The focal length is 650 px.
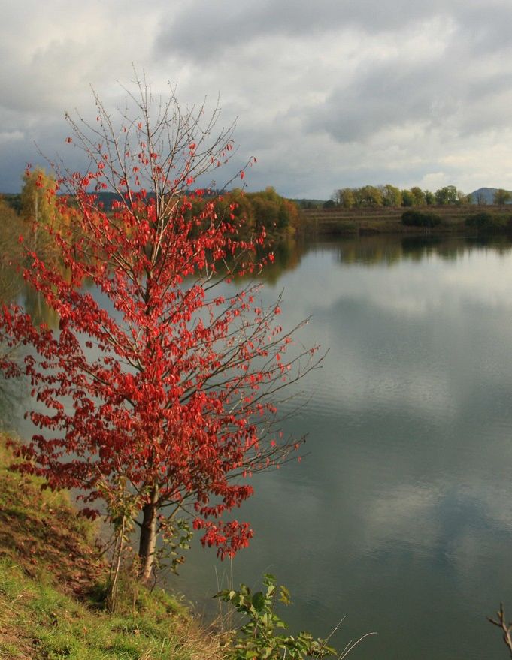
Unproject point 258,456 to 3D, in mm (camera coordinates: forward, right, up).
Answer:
(7828, 27, -1540)

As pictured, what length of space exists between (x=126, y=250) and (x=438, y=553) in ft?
19.0

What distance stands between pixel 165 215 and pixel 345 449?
649cm

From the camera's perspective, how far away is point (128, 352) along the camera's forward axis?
7148mm

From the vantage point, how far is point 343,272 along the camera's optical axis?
1766 inches

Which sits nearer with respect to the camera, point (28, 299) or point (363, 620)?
point (363, 620)

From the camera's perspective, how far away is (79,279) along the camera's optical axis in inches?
292

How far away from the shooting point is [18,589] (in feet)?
18.6

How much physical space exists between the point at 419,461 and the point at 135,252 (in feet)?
22.9

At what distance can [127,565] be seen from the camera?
7703 millimetres

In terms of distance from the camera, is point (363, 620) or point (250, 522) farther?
point (250, 522)

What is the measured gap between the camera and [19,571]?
6.57 metres

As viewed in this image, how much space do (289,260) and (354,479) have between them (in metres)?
47.3

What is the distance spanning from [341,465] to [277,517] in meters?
2.21

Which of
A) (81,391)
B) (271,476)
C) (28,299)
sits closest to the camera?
(81,391)

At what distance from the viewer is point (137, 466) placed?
739 centimetres

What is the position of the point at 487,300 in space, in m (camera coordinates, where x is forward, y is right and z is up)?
(30.16, 10.81, 1.37)

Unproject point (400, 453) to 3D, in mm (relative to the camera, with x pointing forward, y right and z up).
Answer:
(12188, 2724, -2327)

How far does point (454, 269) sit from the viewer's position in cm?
4516

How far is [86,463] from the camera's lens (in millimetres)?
7316

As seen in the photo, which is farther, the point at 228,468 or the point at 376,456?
the point at 376,456

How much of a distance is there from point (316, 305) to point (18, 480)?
67.5ft

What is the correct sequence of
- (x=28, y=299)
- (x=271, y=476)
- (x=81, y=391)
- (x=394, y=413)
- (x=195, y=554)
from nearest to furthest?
(x=81, y=391)
(x=195, y=554)
(x=271, y=476)
(x=394, y=413)
(x=28, y=299)
